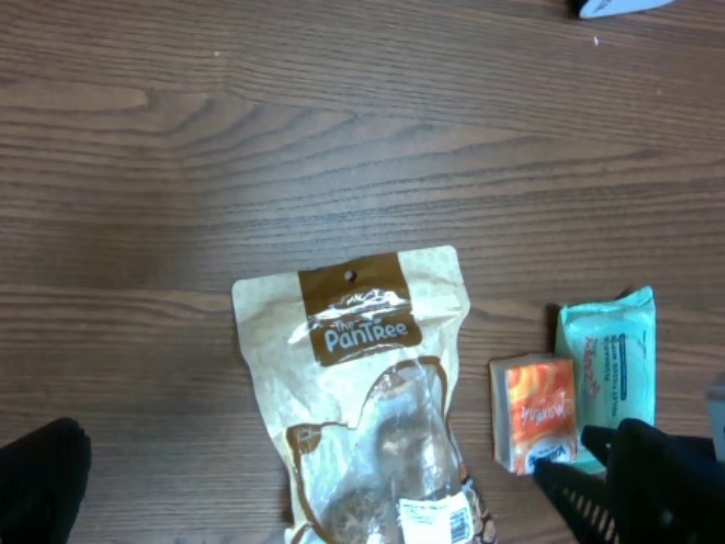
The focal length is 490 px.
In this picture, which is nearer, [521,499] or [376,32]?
[376,32]

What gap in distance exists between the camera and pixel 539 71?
1.170ft

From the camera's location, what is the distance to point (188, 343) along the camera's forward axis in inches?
12.05

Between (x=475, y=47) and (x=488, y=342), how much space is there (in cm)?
20.7

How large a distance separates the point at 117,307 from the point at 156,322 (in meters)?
0.03

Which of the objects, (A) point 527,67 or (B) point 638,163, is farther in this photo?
(B) point 638,163

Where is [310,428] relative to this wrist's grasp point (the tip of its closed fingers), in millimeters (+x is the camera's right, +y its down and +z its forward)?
(-29, 67, 220)

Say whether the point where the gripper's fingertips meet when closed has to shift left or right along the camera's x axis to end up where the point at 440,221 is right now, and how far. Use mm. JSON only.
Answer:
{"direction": "right", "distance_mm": 59}

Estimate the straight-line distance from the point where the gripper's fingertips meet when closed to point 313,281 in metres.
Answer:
0.23

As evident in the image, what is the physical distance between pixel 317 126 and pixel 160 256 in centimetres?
13.0

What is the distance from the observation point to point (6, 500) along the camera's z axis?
2.72 inches

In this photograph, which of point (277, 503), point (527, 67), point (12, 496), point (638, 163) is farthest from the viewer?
point (638, 163)

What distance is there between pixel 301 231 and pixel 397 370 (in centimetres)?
10.9

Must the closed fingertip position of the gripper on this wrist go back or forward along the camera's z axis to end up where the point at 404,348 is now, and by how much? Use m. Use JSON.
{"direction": "forward", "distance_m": 0.214}

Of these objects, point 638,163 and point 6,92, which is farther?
point 638,163

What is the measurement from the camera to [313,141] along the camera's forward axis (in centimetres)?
31.9

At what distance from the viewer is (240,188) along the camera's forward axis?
31.0 cm

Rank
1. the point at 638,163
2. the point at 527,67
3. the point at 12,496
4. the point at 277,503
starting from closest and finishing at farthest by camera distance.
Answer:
the point at 12,496 < the point at 277,503 < the point at 527,67 < the point at 638,163

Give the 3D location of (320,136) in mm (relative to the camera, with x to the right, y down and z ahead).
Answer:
(-28, -88, 321)

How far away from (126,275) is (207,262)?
50mm

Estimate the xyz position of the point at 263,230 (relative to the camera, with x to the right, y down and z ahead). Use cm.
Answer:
(-6.4, -2.7, 31.4)

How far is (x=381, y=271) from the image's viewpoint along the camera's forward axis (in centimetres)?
32.6

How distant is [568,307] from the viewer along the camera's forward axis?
362 millimetres

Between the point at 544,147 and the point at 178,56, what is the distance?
256 mm

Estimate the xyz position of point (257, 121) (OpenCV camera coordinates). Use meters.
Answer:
(-0.067, -0.096, 0.310)

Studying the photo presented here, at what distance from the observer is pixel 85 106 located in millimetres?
286

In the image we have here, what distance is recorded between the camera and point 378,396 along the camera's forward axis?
12.46 inches
